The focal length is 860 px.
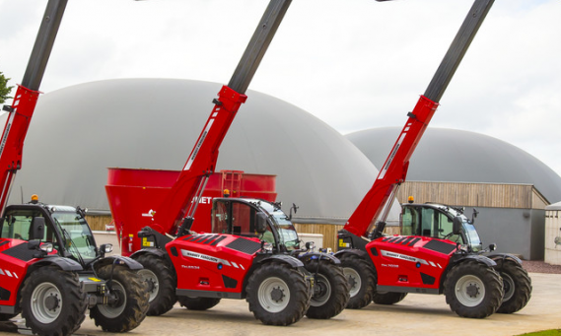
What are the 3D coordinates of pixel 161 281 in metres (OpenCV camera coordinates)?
(-2.35, 2.23, 16.99)

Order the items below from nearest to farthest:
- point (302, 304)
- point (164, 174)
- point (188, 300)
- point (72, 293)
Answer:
point (72, 293) → point (302, 304) → point (188, 300) → point (164, 174)

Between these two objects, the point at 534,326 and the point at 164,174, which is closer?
the point at 534,326

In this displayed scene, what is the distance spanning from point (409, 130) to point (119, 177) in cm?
798

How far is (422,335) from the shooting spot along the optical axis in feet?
50.7

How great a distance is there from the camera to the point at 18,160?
51.3ft

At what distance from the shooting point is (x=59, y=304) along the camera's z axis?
13.2 m

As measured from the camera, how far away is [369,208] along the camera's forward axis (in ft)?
68.5

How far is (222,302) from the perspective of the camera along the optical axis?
20585mm

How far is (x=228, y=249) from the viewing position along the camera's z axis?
16.9 m

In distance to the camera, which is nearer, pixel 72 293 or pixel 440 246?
pixel 72 293

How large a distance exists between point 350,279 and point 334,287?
9.09 ft

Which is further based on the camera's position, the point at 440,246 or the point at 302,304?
the point at 440,246

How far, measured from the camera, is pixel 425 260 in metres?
19.2

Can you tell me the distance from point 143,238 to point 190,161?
1976 mm

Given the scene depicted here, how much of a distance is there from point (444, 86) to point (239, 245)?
6.67 meters

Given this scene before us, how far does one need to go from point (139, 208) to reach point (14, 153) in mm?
7747

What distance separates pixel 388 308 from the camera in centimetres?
2045

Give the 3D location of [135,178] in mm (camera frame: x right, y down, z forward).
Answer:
(-3894, 291, 23109)

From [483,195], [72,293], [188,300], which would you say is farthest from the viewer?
[483,195]

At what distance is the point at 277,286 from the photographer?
636 inches

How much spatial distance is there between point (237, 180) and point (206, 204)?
8.32ft

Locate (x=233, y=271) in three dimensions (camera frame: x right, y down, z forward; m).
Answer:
(-0.92, 2.01, 16.74)
